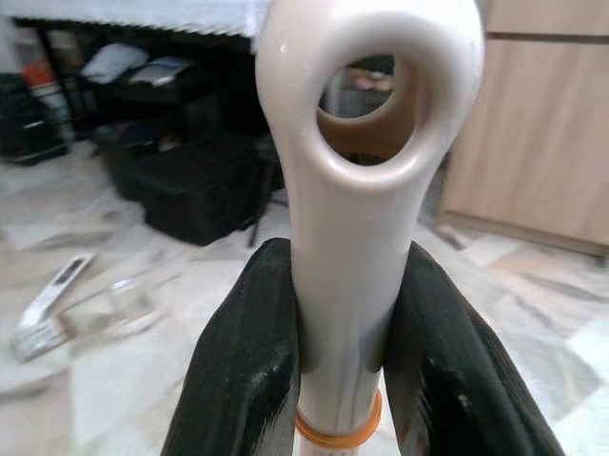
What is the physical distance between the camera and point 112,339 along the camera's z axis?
104.6cm

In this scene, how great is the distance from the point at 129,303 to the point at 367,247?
1.243m

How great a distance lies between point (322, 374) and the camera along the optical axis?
0.078 meters

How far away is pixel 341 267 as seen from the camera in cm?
6.3

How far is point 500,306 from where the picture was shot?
114.5 centimetres

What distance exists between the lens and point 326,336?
72 millimetres

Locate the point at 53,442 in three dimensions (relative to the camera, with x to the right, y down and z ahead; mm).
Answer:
(-557, 474, 840)

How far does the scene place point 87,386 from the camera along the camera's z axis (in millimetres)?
936

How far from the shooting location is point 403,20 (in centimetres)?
6.5

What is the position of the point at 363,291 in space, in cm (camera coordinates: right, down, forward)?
(0.9, 1.1, 6.6)

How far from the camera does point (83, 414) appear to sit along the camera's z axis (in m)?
0.884

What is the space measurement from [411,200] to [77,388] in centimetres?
111.9

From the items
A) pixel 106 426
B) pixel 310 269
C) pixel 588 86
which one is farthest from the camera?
pixel 588 86

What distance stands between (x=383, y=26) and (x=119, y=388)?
3.530ft

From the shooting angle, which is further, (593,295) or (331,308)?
(593,295)

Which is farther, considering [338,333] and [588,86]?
[588,86]

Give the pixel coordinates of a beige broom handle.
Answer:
[367,191]

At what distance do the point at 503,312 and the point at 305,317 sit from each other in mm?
1221
